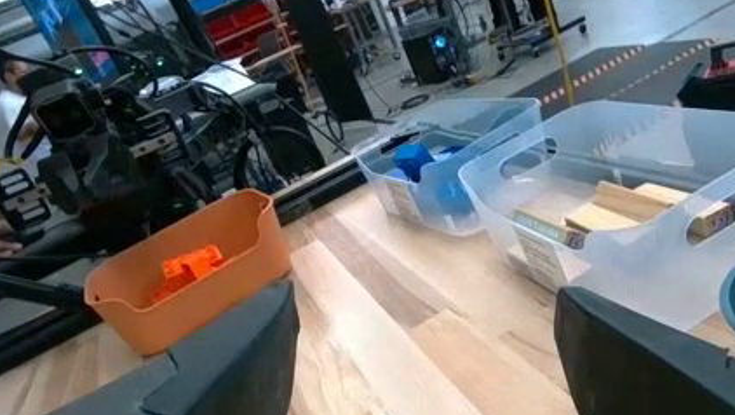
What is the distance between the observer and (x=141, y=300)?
0.65 metres

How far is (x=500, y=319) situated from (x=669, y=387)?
0.33 metres

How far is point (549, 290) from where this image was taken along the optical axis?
1.319 ft

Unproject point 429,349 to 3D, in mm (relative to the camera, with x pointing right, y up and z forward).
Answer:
(44, -99, 398)

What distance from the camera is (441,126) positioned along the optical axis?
711mm

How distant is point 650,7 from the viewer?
13.412ft

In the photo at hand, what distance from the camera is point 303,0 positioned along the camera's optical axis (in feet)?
12.96

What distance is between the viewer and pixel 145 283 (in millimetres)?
658

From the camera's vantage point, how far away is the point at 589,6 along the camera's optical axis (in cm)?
478.5

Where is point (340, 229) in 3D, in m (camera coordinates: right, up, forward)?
(-0.031, -0.026, 0.680)

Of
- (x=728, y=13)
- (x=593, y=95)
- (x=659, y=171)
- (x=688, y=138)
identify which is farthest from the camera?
(x=728, y=13)

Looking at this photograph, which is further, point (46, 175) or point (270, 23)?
point (270, 23)

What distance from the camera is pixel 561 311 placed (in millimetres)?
107

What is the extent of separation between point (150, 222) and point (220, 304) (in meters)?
0.23

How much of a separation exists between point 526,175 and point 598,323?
396 millimetres

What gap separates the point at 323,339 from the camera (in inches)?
18.49

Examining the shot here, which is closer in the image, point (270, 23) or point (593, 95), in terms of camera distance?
point (593, 95)

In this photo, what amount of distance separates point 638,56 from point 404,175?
3.33 metres

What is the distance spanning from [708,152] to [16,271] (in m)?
0.97

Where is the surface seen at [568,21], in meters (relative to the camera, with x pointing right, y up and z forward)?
(1.605, 1.478, 4.507)

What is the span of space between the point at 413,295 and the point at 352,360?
0.08m

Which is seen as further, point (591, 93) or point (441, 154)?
point (591, 93)

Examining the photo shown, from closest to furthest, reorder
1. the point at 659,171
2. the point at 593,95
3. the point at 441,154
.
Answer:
the point at 659,171 → the point at 441,154 → the point at 593,95
